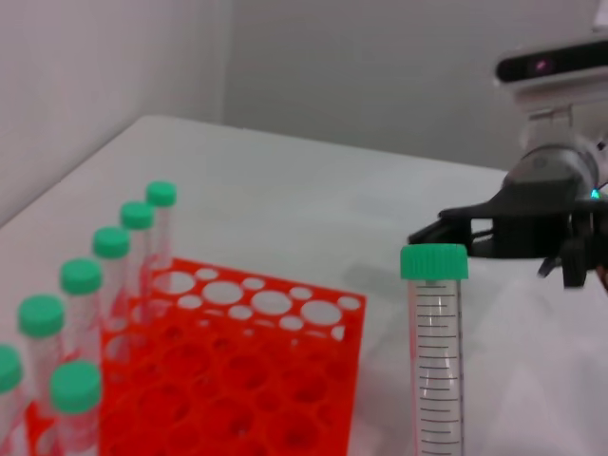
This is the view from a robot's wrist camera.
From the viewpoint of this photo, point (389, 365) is 46.5 cm away.
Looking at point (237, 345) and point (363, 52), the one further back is point (363, 52).
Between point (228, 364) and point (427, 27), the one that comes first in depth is point (228, 364).
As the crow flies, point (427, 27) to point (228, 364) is 90.6 cm.
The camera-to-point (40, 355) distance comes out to 28.6 cm.
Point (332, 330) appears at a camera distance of 41.0 cm.
